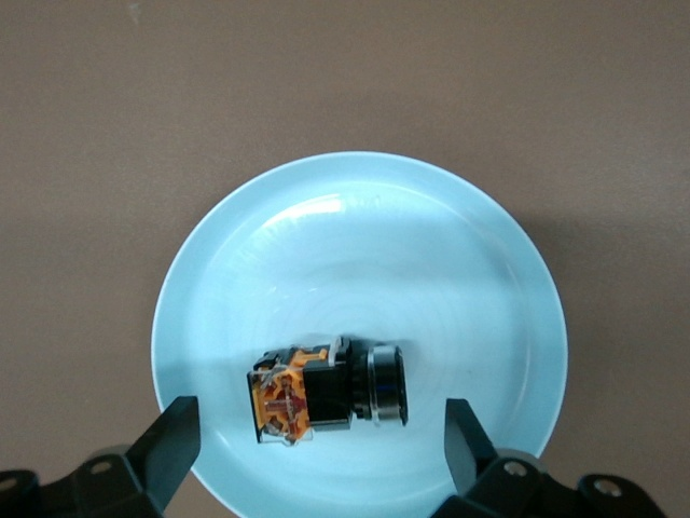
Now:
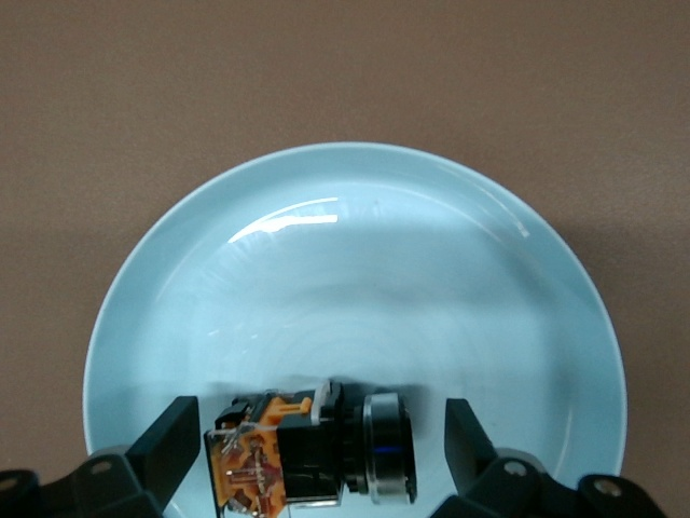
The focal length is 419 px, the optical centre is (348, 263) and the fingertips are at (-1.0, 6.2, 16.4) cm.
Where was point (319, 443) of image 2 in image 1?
[334, 381]
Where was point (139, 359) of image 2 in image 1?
[191, 321]
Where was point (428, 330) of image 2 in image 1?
[419, 299]
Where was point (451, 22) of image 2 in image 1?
[438, 52]
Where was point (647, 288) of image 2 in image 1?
[591, 265]
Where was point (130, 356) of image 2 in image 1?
[185, 320]
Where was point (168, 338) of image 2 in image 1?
[213, 304]
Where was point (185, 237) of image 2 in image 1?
[228, 225]
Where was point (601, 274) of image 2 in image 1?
[555, 254]
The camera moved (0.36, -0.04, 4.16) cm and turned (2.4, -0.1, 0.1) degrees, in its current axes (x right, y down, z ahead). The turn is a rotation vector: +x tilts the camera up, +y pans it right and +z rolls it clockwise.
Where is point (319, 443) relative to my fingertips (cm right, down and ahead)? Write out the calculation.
Same point in image 1: (334, 381)
Lens distortion: small
Without the rotation = (334, 381) rotated by (-2.4, 0.1, -0.1) degrees = (335, 400)
Shift in y = 400 - 443 = -43 px
Pixels from centre = 400 - 263 = 137 px
Depth = (focal length * move down - pixels from centre * move ahead) / shift = (419 * (-0.04) - 137 * 4.16) / (-43) = (-16.76 - 569.92) / (-43) = -586.68 / (-43) = 13.6 cm
Right of the camera = (x - centre x) * depth / focal length = (319 - 348) * 13.6 / 419 = -0.9 cm
Down from the camera = (y - centre y) * depth / focal length = (443 - 263) * 13.6 / 419 = 5.8 cm
From the fingertips = (right, down, depth) - fingertips = (-0.9, 5.8, 13.6) - (-1.0, 6.2, 16.4) = (0.1, -0.4, -2.8) cm
Between the fingers? maybe
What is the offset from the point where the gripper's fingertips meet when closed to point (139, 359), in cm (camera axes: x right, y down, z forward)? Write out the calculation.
Same point in image 1: (191, 321)
Lens distortion: small
Without the rotation = (191, 321) rotated by (-2.4, 0.1, -0.1) degrees = (191, 339)
Shift in x = 191 - 139 = 52 px
Pixels from centre = 191 - 348 = -157 px
Depth = (focal length * move right - pixels from centre * move ahead) / shift = (419 * 0.36 - (-157) * 4.16) / 52 = (150.84 - (-653.12)) / 52 = 803.96 / 52 = 15.5 cm
Right of the camera = (x - centre x) * depth / focal length = (139 - 348) * 15.5 / 419 = -7.7 cm
Down from the camera = (y - centre y) * depth / focal length = (359 - 263) * 15.5 / 419 = 3.6 cm
From the fingertips = (right, down, depth) - fingertips = (-7.7, 3.6, 15.5) - (-1.0, 6.2, 16.4) = (-6.7, -2.6, -0.9) cm
Between the fingers? no
